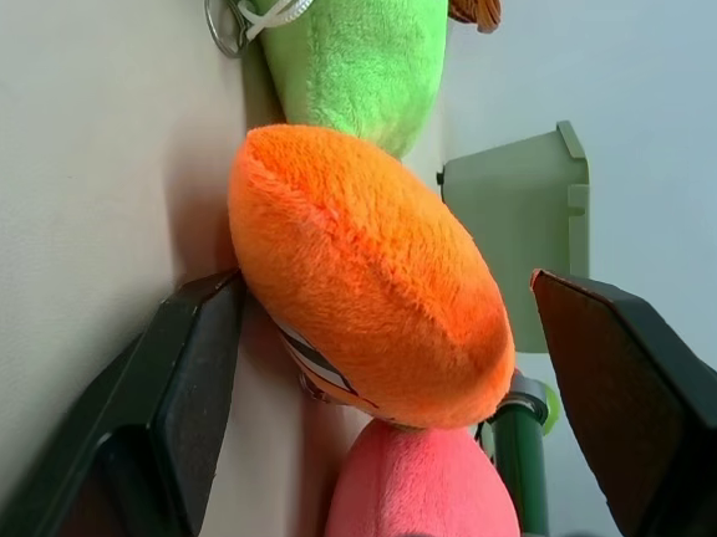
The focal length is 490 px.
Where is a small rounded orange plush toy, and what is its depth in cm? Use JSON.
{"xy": [377, 290], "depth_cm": 8.3}
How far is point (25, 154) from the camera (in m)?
0.068
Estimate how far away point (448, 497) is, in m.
0.117
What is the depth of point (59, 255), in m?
0.070
